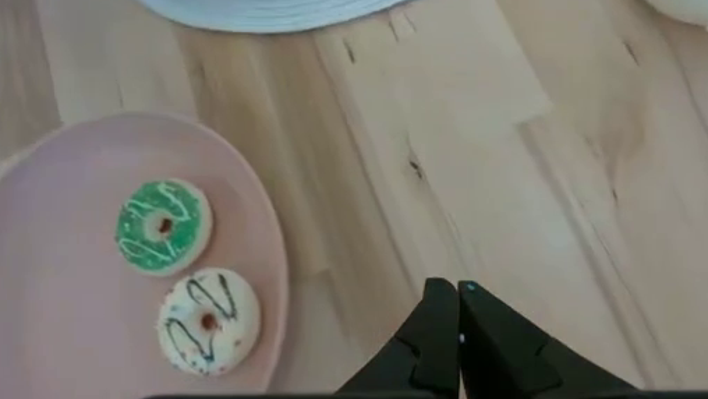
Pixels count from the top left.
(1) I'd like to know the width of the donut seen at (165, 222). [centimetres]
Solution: It measures about 4.9 centimetres.
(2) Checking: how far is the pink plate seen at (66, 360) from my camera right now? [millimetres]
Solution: The pink plate seen at (66, 360) sits about 233 millimetres away.
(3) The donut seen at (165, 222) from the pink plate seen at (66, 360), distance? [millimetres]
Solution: Estimated: 93 millimetres.
